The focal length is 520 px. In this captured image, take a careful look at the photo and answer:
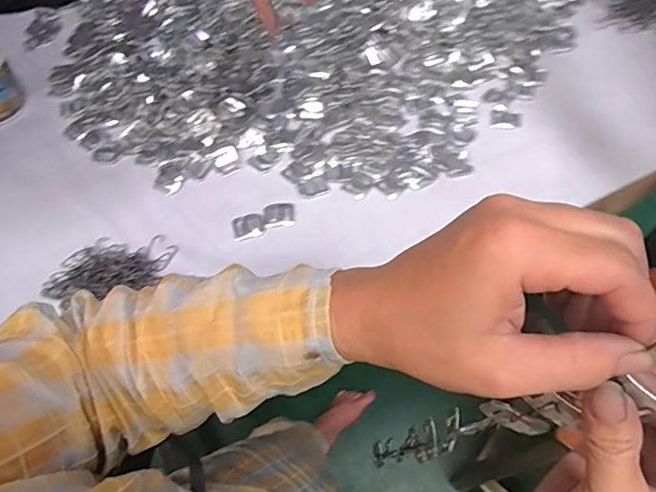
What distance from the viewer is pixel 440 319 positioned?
18.8cm

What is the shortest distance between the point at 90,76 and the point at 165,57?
0.113 m

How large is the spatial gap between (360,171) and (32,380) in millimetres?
444

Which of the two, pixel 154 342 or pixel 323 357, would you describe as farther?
pixel 154 342

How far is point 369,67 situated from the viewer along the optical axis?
27.73 inches

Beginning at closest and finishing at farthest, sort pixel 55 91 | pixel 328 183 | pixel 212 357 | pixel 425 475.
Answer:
pixel 212 357 → pixel 328 183 → pixel 55 91 → pixel 425 475

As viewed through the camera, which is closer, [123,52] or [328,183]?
[328,183]

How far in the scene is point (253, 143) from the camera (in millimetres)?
646

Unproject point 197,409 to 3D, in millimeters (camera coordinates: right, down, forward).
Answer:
(-74, 93, 293)

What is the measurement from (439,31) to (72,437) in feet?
2.217

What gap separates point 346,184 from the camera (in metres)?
0.620

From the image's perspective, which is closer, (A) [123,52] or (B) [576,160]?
(B) [576,160]

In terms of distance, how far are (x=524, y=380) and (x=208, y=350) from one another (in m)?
0.152

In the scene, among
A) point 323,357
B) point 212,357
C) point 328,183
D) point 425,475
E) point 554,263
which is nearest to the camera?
point 554,263

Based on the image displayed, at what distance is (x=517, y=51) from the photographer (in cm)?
71.1

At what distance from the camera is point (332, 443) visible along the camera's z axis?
1191 millimetres

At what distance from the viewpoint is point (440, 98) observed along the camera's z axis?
0.683m

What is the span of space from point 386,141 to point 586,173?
0.792 feet

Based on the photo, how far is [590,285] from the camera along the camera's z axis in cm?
18.1

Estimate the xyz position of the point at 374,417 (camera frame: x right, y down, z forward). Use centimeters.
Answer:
(11.0, 40.2, 121.0)

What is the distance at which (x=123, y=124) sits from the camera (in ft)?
2.179

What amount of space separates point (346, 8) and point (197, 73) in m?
0.240

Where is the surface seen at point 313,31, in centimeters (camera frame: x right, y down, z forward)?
(-2.1, -30.6, 73.7)
